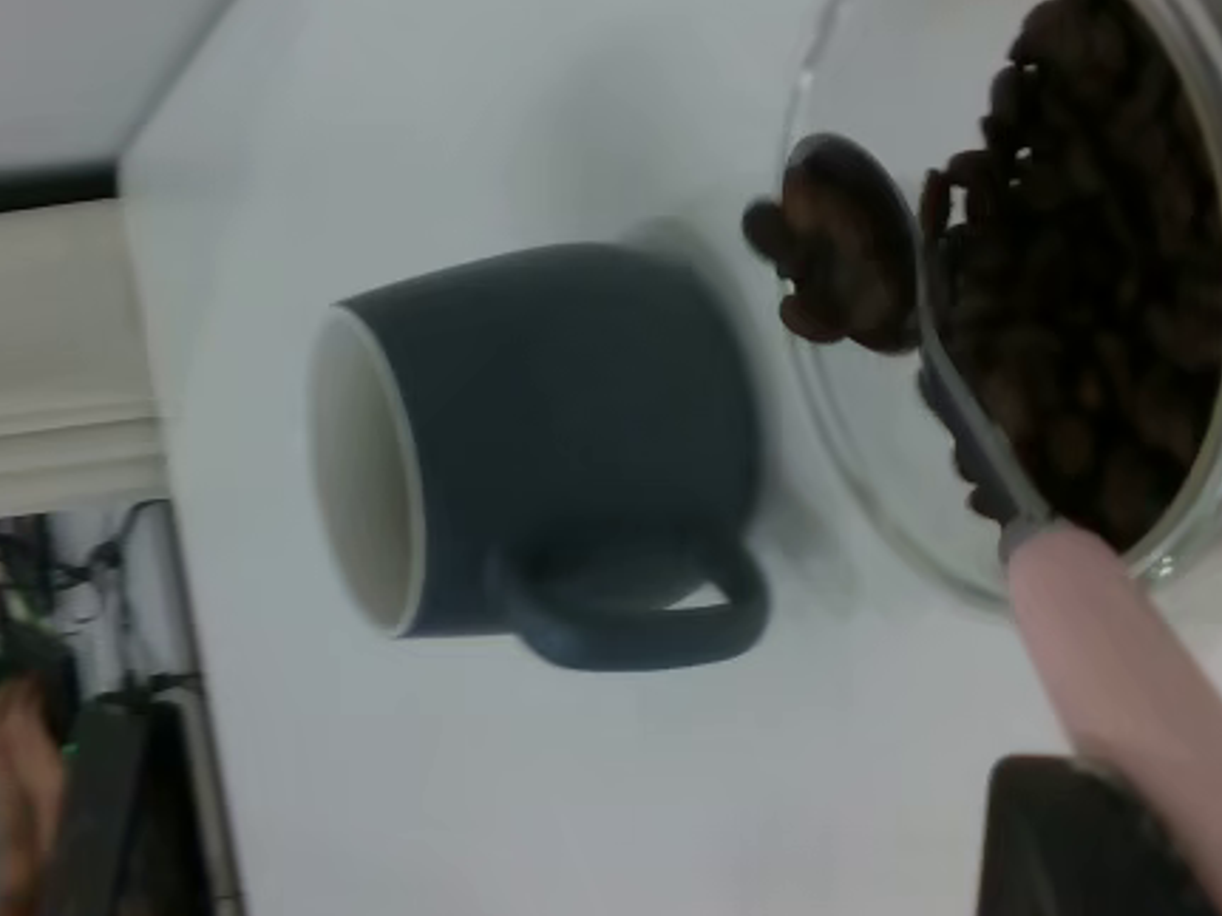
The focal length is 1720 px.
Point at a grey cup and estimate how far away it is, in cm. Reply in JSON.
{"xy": [540, 446], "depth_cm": 37.3}
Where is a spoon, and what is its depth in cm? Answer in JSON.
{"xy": [1138, 707], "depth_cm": 12.1}
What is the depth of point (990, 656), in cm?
34.4
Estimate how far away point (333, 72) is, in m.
0.63
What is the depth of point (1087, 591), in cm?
13.2
